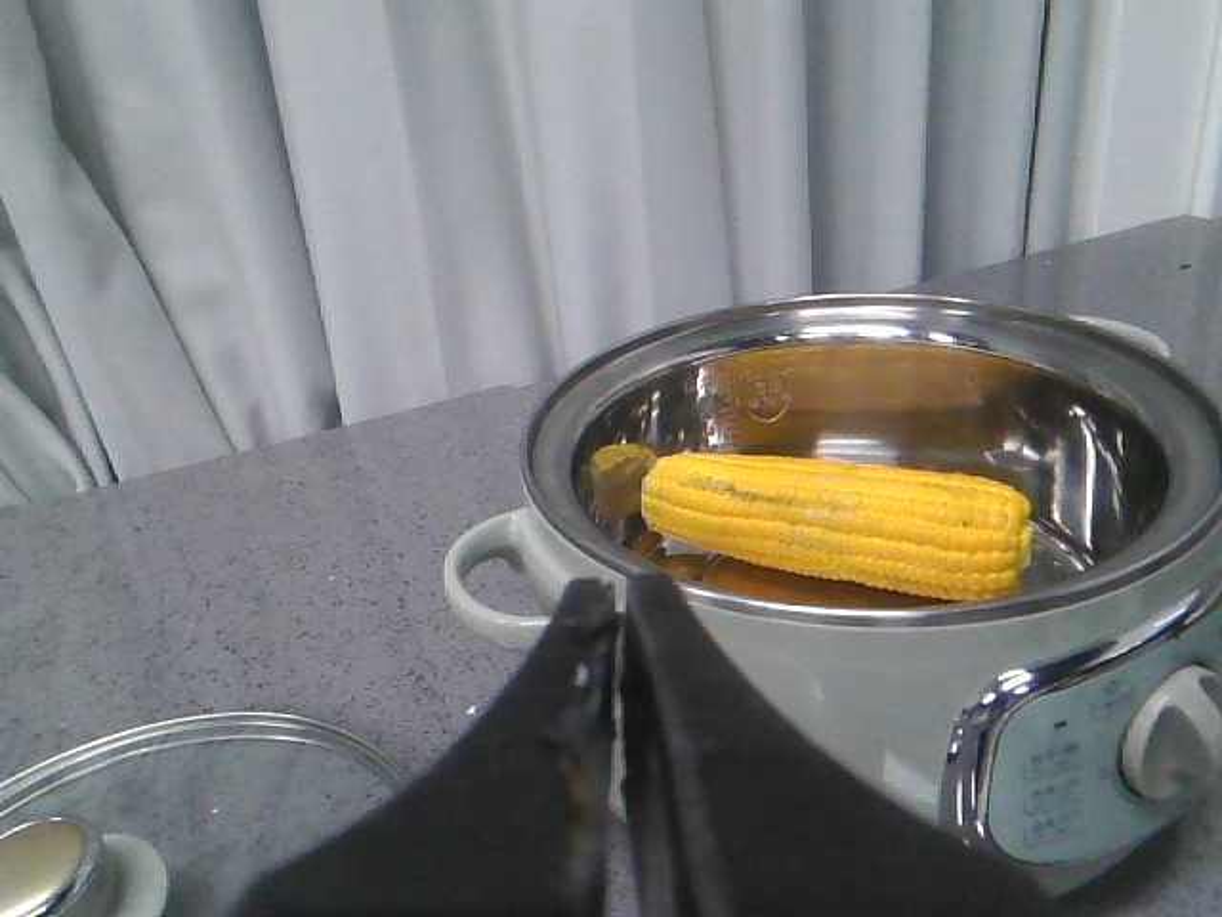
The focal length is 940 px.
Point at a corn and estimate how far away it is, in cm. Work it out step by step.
Location: (902, 530)
Opposite edges: (642, 502), (1029, 545)
Span in pixels = sqrt((1029 - 642)^2 + (545 - 502)^2) = 389 px
Actual span ≈ 15.5 cm
Depth = focal length * actual span / span in pixels = 940 * 15.5 / 389 = 37.5 cm
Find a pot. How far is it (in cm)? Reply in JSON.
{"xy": [1041, 721], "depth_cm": 24.6}
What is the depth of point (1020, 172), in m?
0.841
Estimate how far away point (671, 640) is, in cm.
9.2
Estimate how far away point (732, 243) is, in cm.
77.5
